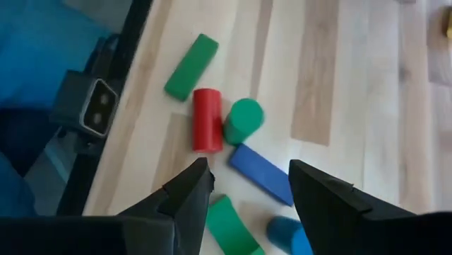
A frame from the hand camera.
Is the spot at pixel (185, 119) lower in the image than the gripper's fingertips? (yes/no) No.
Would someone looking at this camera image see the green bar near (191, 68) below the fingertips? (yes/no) No.
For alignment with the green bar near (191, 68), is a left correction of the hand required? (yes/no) Yes.
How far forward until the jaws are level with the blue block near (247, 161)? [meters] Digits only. 0.103
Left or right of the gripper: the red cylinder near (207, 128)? left
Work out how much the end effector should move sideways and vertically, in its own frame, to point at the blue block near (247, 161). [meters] right: 0.006, down: 0.053
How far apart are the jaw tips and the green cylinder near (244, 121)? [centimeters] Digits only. 8.1
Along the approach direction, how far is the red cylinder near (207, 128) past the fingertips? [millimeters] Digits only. 105
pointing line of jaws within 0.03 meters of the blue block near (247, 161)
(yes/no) No.
